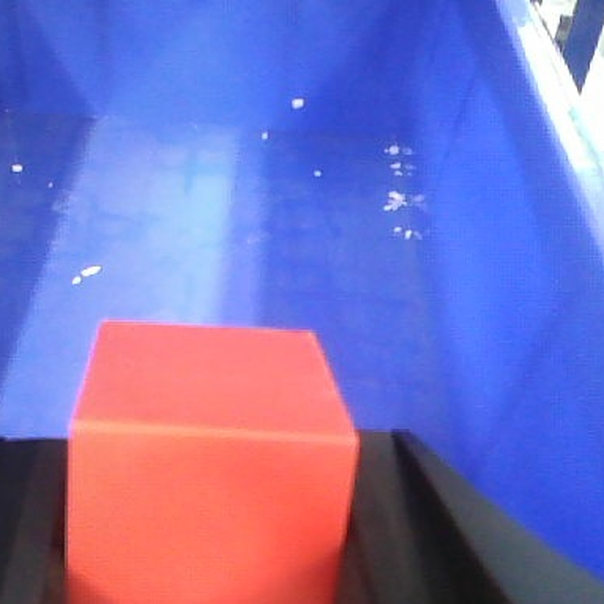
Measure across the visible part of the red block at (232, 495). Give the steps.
True span ≈ 3.4 cm
Edges: (67, 487), (352, 501)
Apparent span = √((352 − 67)² + (501 − 487)²) = 285 px
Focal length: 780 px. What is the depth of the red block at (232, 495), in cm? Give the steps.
Depth = focal length × true span / apparent span = 780 × 3.4 / 285 = 9.3 cm
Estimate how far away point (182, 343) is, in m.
0.118
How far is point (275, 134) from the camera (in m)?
0.603
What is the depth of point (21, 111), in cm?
61.6
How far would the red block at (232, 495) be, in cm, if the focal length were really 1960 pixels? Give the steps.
Depth = focal length × true span / apparent span = 1960 × 3.4 / 285 = 23.4 cm
